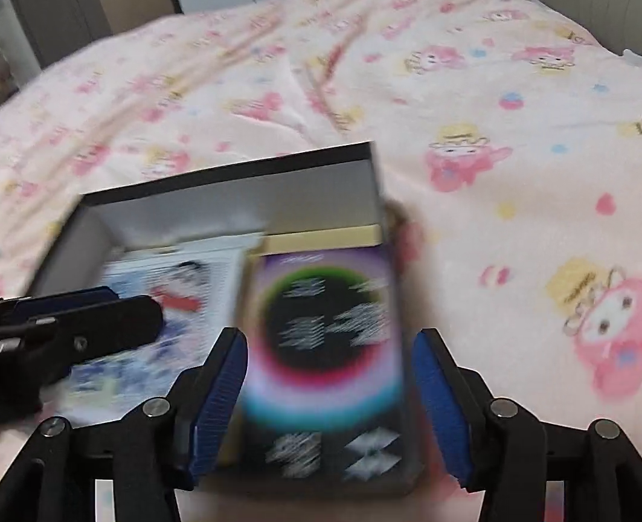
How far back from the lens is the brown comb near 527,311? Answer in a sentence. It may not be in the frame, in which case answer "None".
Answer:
None
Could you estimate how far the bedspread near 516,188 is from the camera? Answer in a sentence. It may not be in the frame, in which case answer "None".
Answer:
In camera coordinates, the bedspread near 516,188 has a depth of 27.6 cm.
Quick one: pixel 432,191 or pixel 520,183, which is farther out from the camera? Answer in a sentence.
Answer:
Of pixel 520,183 and pixel 432,191, the one sitting further away is pixel 432,191.
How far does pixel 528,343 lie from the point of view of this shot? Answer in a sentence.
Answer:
The z-distance from the camera to pixel 528,343 is 20.7 cm.
